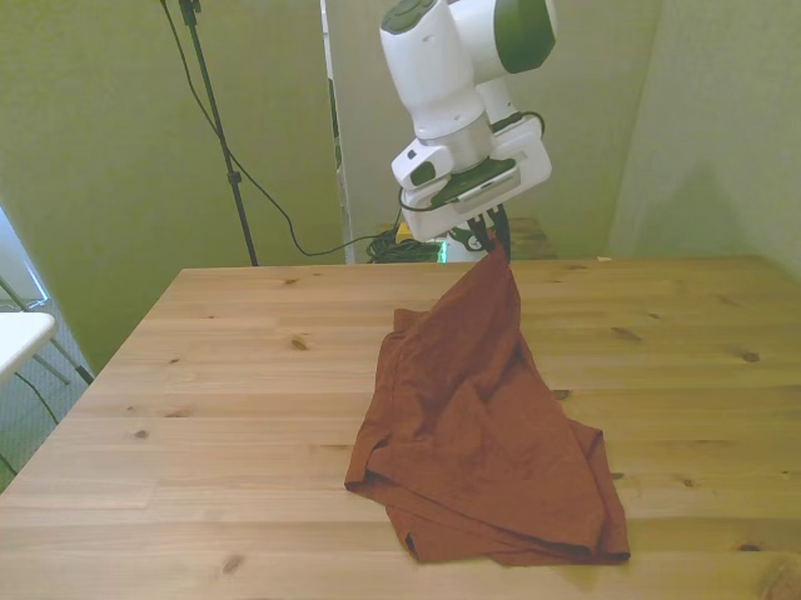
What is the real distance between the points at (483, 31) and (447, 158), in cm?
14.2
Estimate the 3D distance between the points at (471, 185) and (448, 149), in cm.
7.1
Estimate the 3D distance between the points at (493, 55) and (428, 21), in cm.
10.4
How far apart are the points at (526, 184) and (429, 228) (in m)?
0.14
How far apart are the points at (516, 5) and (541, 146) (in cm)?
16.0
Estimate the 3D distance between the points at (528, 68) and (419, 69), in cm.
14.7
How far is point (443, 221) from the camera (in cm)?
64.3
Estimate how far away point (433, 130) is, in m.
0.56
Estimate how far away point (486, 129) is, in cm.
57.7
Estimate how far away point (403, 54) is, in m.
0.51
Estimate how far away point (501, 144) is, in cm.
60.4
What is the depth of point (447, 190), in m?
0.62
